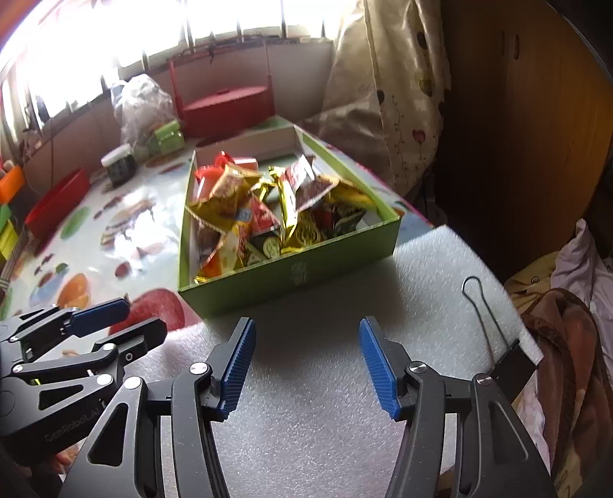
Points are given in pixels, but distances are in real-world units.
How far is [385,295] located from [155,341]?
0.508 feet

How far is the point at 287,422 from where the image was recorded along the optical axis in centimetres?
10.5

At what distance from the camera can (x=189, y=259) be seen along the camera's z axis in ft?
0.529

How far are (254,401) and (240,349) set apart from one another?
0.156ft

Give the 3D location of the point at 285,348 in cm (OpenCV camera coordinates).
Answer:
(-1.2, 5.3, 13.4)

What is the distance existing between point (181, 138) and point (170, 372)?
17.00 inches

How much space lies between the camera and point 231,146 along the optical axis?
0.960 ft

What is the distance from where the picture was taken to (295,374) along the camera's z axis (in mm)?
123

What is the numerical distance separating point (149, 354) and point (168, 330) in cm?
2.4

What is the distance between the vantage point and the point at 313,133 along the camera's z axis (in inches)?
25.05

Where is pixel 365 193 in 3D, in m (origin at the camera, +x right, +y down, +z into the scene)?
(0.048, -0.054, 0.179)

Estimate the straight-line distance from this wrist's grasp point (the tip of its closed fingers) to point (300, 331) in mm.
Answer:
14

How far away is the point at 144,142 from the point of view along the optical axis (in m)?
0.382

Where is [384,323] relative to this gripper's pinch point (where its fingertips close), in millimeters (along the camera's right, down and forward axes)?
(48, 3, 9)

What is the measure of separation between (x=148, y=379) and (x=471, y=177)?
3.240 ft

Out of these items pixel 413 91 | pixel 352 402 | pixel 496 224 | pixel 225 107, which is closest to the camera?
pixel 352 402

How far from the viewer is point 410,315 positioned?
5.47 inches

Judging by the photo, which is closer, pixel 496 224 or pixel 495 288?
pixel 495 288

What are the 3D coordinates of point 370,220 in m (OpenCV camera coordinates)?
(0.049, -0.030, 0.171)

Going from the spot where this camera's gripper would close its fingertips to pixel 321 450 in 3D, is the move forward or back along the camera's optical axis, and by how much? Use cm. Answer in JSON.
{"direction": "back", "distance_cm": 3.6}

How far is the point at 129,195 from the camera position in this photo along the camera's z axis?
296 millimetres

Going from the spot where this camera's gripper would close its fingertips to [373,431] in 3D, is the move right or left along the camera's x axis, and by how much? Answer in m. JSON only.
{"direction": "right", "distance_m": 0.035}

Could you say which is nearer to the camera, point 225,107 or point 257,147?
point 257,147

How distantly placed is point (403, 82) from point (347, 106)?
0.595 feet

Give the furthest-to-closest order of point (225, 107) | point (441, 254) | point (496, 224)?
point (496, 224)
point (225, 107)
point (441, 254)

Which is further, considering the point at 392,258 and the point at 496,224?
the point at 496,224

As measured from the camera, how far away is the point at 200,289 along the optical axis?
128 mm
